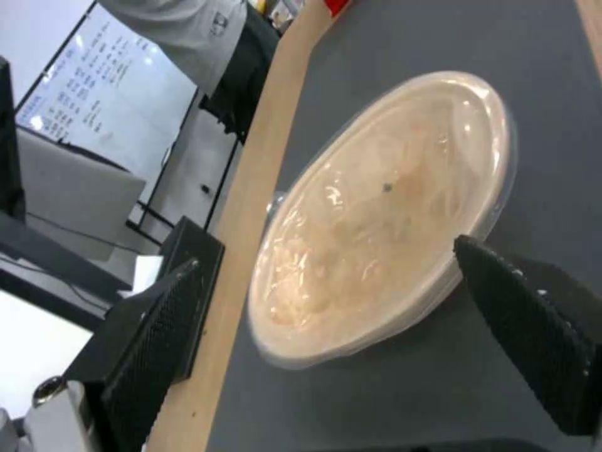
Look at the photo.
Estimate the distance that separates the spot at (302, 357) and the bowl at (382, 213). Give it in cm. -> 10.9 centimeters
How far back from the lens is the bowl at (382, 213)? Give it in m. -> 0.239 meters
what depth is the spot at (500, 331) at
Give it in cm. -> 10.0 centimeters
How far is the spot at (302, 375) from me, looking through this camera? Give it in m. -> 0.282 meters
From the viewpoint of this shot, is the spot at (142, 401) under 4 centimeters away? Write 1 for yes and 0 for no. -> 0
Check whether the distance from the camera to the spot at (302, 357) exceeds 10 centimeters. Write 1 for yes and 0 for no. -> 1
